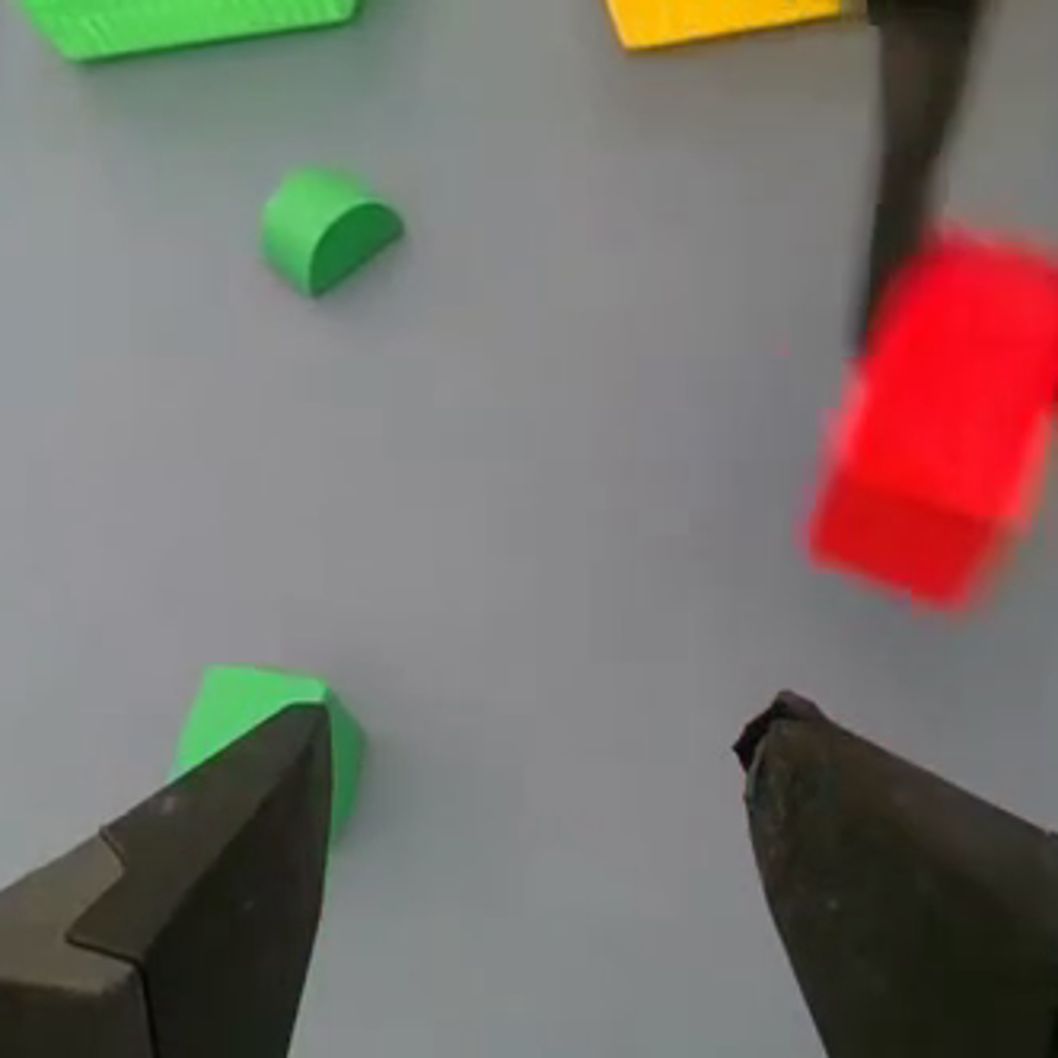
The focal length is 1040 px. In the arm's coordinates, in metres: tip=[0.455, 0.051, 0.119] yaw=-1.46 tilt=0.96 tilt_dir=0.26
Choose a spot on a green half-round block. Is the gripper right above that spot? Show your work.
Green half-round block: at (329, 224)
Where the gripper would land: (623, 1002)
Error right in the picture ≈ -0.063 m
Error up in the picture ≈ 0.217 m
Picture right, in the arm's axes = (cos(yaw), sin(yaw)) = (cos(-1.46), sin(-1.46)) = (0.111, -0.994)
Picture up, in the arm's axes = (-sin(yaw), cos(yaw)) = (0.994, 0.111)
Move = error right × picture right + error up × picture up = -0.063 × (0.111, -0.994) + 0.217 × (0.994, 0.111) = (0.209, 0.087) m
New position = tip + move = (0.455, 0.051) + (0.209, 0.087) = (0.664, 0.138) m
Distance to move = √(0.209² + 0.087²) = 0.226 m
Lined up (within 0.02 m)? 0.226 ≥ 0.02, so no
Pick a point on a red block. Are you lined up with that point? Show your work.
Red block: at (948, 419)
Where the gripper would land: (623, 1002)
Error right in the picture ≈ 0.062 m
Error up in the picture ≈ 0.063 m
Picture right, in the arm's axes = (cos(yaw), sin(yaw)) = (cos(-1.46), sin(-1.46)) = (0.111, -0.994)
Picture up, in the arm's axes = (-sin(yaw), cos(yaw)) = (0.994, 0.111)
Move = error right × picture right + error up × picture up = 0.062 × (0.111, -0.994) + 0.063 × (0.994, 0.111) = (0.070, -0.055) m
New position = tip + move = (0.455, 0.051) + (0.070, -0.055) = (0.525, -0.004) m
Distance to move = √(0.070² + (-0.055)²) = 0.089 m
Lined up (within 0.02 m)? 0.089 ≥ 0.02, so no
